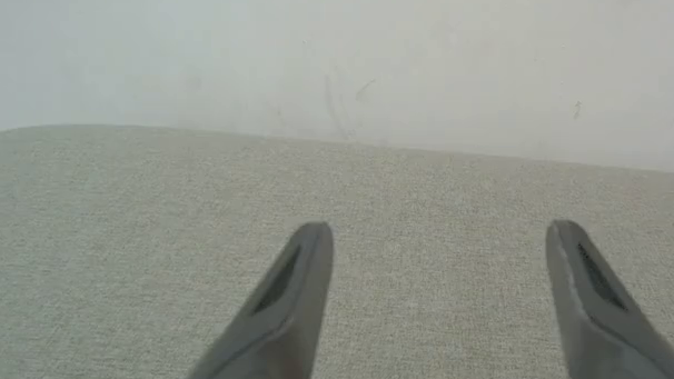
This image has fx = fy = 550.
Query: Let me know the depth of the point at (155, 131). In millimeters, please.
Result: 497 millimeters
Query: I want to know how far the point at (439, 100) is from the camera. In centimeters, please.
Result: 57.7 centimeters
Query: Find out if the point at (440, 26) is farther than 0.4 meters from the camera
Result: yep
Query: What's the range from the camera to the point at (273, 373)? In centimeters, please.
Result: 8.1 centimeters
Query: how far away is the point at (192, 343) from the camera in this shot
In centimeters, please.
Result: 27.6 centimeters
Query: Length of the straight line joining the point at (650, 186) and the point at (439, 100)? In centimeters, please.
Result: 25.1 centimeters
